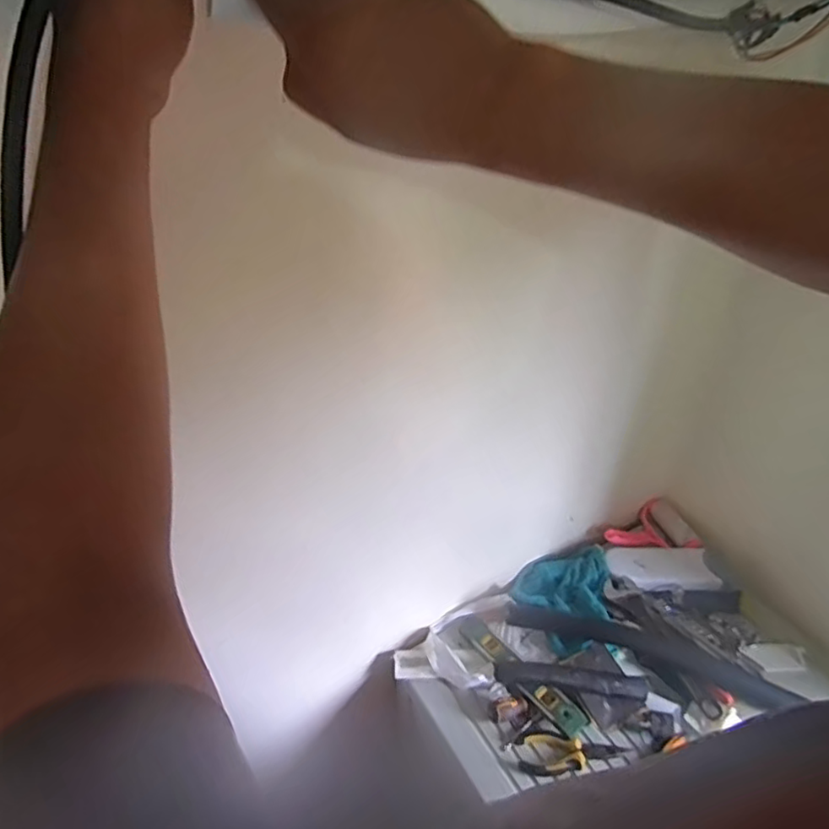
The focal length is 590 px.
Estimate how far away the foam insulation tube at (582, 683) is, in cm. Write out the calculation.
Edges: (494, 671), (651, 688)
Actual span ~ 22.8 cm
Apparent span = sqrt((651 - 494)**2 + (688 - 671)**2) = 158 px
Distance = focal length * actual span / apparent span = 590 * 22.8 / 158 = 85.1 cm
